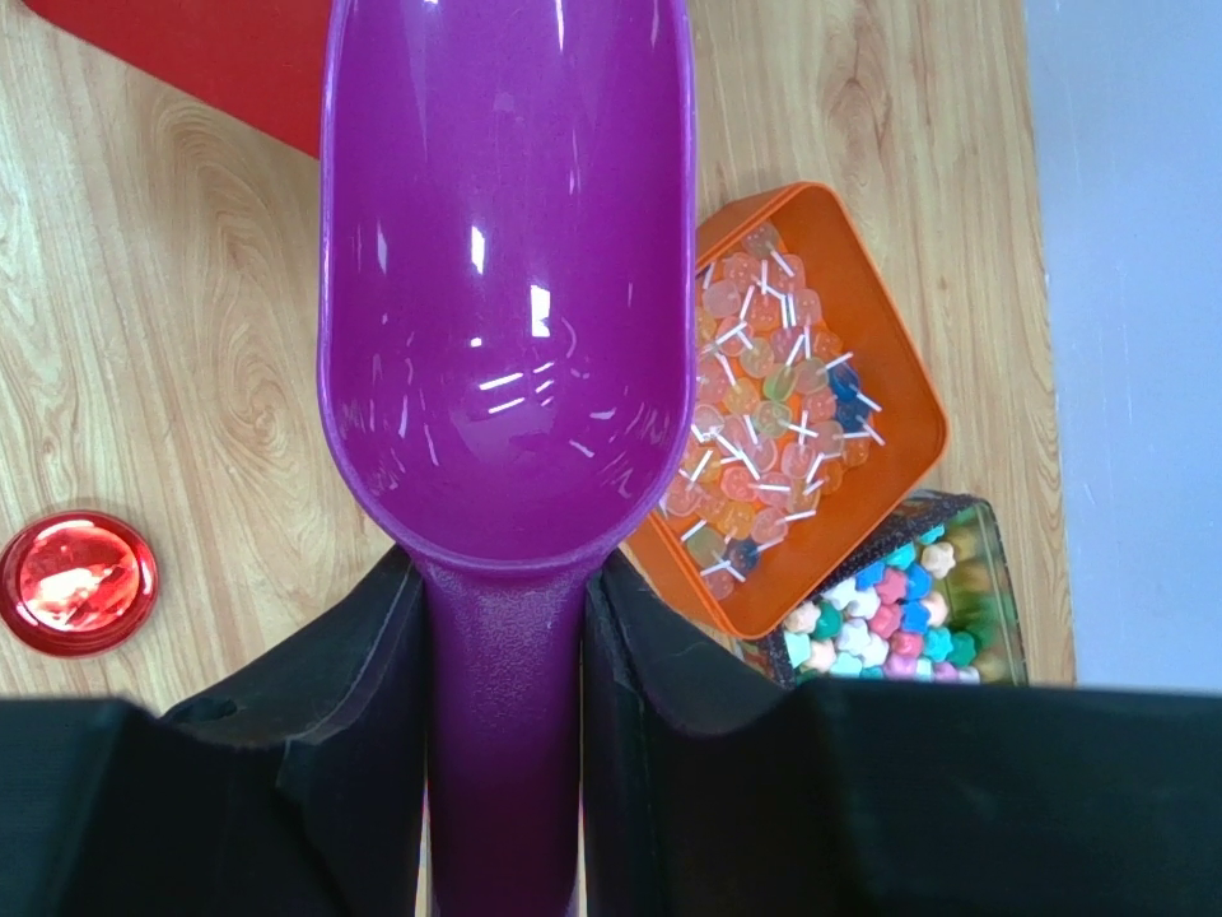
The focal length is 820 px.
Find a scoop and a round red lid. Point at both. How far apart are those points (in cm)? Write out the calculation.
Scoop: at (508, 103), depth: about 11.2 cm
Round red lid: at (73, 581), depth: about 35.8 cm
Offset in the image plane: about 21.5 cm
Depth offset = 35.8 - 11.2 = 24.6 cm
Straight-line distance = sqrt(offset in the image plane^2 + depth offset^2) = sqrt(21.5^2 + 24.6^2) = 32.7 cm
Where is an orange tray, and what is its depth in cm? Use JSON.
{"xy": [802, 208], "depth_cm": 44.4}
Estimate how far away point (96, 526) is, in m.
0.359
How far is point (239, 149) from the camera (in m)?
0.372
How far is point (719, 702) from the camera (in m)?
0.074
